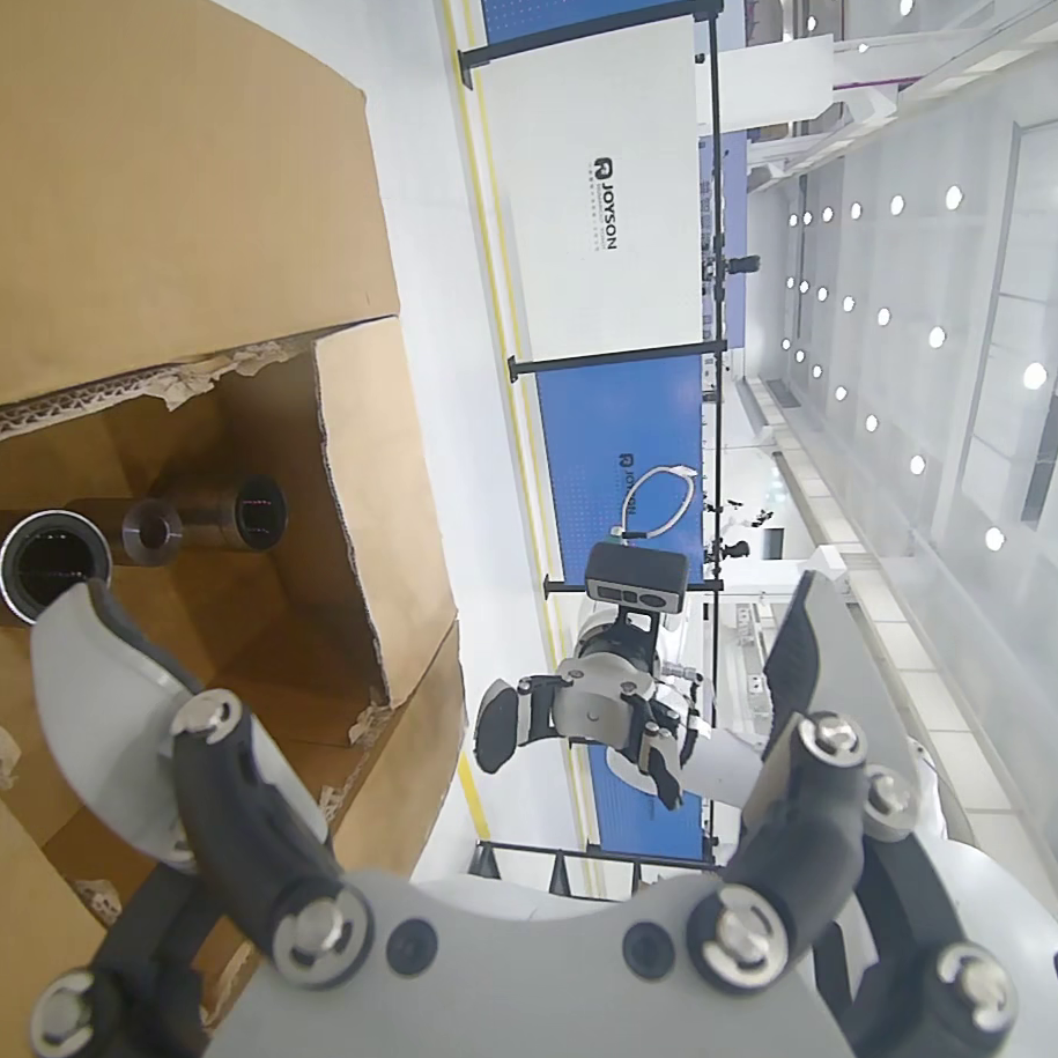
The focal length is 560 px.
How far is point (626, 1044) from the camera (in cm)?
5.0
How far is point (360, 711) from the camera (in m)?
0.352
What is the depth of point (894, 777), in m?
0.081
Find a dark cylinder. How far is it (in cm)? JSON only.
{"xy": [239, 516], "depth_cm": 33.1}
